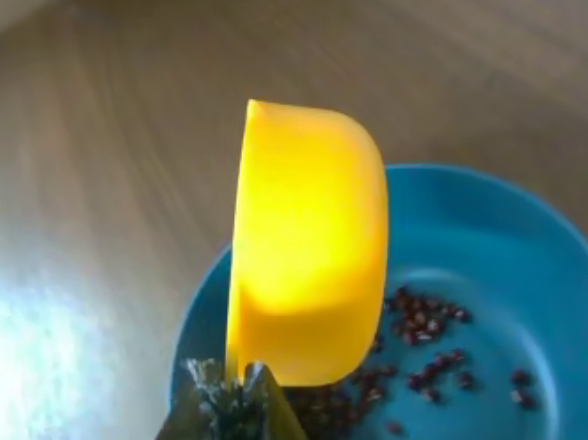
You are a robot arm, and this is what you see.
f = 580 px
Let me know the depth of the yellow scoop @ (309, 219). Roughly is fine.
approx. 4 in
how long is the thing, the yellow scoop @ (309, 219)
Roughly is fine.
approx. 2 in
